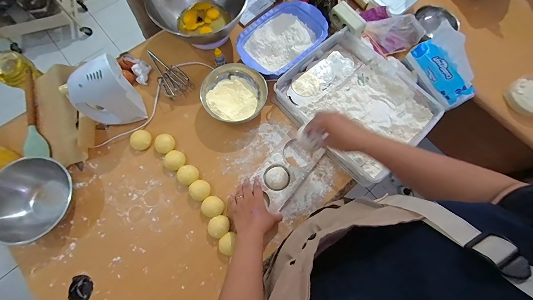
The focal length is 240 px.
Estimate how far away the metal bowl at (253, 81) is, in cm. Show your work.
Opposite edges: (199, 93), (267, 93)
Real span ≈ 18.4 cm
Span in pixels = 267 - 199 = 68 px
Distance = focal length * real span / span in pixels = 240 * 18.4 / 68 = 64.9 cm
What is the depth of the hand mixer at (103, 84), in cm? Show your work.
Opposite edges: (87, 61), (130, 123)
Real span ≈ 17.8 cm
Span in pixels = sqrt((130 - 87)^2 + (123 - 61)^2) = 75 px
Distance = focal length * real span / span in pixels = 240 * 17.8 / 75 = 57.0 cm
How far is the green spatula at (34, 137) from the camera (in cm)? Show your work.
Opposite edges: (30, 69), (30, 157)
Real span ≈ 23.6 cm
Span in pixels = 157 - 69 = 88 px
Distance = focal length * real span / span in pixels = 240 * 23.6 / 88 = 64.4 cm
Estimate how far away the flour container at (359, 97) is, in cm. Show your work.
Opposite edges: (283, 74), (388, 174)
Real span ≈ 39.5 cm
Span in pixels = sqrt((388 - 283)^2 + (174 - 74)^2) = 145 px
Distance = focal length * real span / span in pixels = 240 * 39.5 / 145 = 65.4 cm
